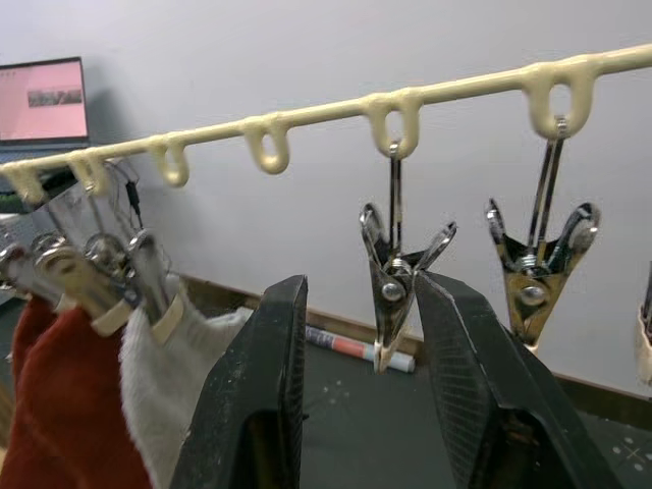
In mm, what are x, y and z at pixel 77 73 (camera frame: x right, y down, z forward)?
(-603, -408, 956)

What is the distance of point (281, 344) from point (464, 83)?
0.116m

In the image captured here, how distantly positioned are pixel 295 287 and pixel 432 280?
3.2 cm

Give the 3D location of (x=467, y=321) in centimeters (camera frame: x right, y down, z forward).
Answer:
(2.6, 1.5, 7.4)

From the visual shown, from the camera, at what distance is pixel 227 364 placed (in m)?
0.070

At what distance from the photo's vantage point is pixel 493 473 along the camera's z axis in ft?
0.216

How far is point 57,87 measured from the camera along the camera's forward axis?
3.199ft

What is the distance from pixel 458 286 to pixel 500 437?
3.4 cm

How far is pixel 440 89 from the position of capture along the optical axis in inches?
5.60

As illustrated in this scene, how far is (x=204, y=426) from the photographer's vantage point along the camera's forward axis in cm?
6.1

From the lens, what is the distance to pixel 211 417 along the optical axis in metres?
0.062

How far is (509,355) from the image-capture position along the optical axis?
0.220ft

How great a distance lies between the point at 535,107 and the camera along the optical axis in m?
0.137

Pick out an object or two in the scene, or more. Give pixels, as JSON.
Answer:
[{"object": "free metal clip", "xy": [392, 290]}]
